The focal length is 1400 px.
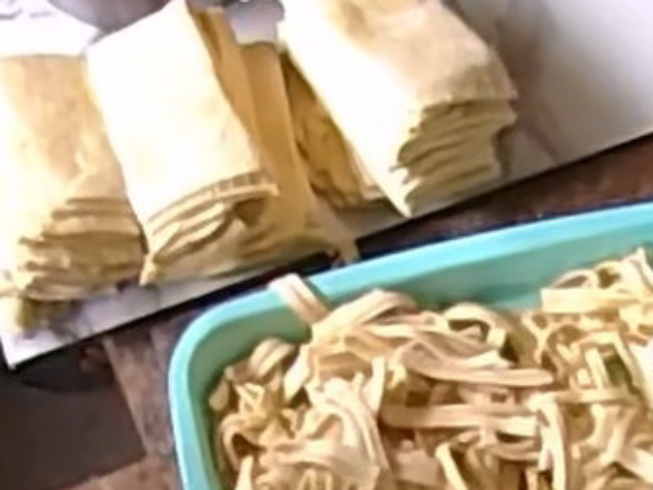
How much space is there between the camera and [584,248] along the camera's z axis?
0.732m

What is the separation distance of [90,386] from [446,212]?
88.2 cm

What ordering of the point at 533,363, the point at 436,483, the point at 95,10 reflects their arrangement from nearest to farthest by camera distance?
the point at 436,483
the point at 533,363
the point at 95,10

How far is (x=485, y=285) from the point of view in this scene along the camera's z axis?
0.729 meters

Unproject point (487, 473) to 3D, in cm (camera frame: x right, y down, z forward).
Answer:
(7.3, 10.5, 65.1)

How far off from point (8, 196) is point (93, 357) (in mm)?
892

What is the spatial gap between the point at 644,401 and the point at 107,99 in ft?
1.018

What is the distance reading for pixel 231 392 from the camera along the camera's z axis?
692 millimetres

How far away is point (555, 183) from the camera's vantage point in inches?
30.65

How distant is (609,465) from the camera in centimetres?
65.7

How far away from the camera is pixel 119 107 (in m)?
0.722

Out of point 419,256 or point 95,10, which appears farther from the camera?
point 95,10

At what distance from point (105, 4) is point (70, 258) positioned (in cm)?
18.3

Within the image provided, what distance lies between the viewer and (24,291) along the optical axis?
27.50 inches

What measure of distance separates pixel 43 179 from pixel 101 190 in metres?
0.029

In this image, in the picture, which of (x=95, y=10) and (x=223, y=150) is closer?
(x=223, y=150)

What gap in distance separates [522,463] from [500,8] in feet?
0.963

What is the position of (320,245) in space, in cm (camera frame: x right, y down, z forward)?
(-0.3, 0.0, 74.0)

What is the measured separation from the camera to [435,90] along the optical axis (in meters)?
0.675

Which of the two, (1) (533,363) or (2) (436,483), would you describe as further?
(1) (533,363)

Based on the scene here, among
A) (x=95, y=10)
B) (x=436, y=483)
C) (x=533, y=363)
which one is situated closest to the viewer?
(x=436, y=483)

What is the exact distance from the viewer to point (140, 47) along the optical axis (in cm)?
74.4

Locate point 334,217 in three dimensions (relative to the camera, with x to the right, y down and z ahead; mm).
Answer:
(4, -15, 754)
